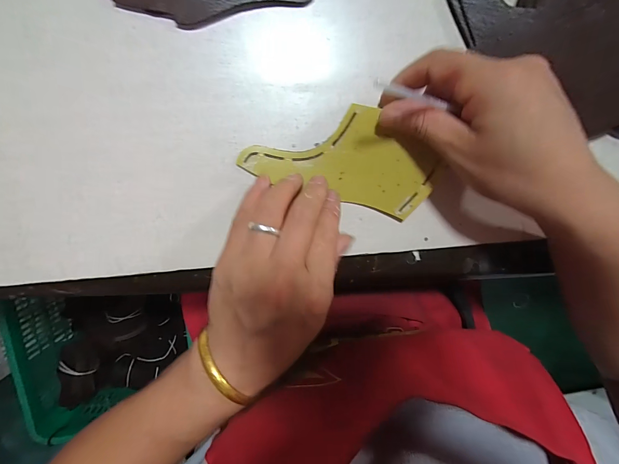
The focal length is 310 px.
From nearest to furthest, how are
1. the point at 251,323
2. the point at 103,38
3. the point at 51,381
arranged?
the point at 251,323
the point at 103,38
the point at 51,381

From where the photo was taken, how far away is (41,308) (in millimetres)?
814

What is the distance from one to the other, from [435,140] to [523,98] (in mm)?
47

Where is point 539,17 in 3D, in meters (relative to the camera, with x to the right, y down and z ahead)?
(0.155, -0.144, 0.209)

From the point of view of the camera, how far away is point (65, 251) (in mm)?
235

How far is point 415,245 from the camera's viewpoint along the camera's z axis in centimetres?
24.9

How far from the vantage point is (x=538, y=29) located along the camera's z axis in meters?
0.210

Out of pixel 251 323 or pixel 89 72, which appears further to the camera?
pixel 89 72

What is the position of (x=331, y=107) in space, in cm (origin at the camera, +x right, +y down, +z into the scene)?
(1.6, -9.2, 22.8)

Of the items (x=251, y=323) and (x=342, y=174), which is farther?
(x=342, y=174)

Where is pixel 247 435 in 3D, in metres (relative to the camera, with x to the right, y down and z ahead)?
(-0.036, 0.120, 0.182)

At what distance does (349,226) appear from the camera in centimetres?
24.3

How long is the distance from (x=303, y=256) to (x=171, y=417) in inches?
5.55

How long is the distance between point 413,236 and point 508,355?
0.328 ft

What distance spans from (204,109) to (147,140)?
0.156 feet

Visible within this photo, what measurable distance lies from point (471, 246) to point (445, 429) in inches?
5.43

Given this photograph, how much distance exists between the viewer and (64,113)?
0.725 ft

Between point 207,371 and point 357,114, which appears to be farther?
point 357,114

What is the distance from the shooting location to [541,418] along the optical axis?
0.152 metres

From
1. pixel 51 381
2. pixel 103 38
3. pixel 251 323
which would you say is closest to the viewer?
pixel 251 323

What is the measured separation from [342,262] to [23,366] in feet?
3.001

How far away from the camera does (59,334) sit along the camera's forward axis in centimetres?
84.6

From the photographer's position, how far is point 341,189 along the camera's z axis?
0.235m
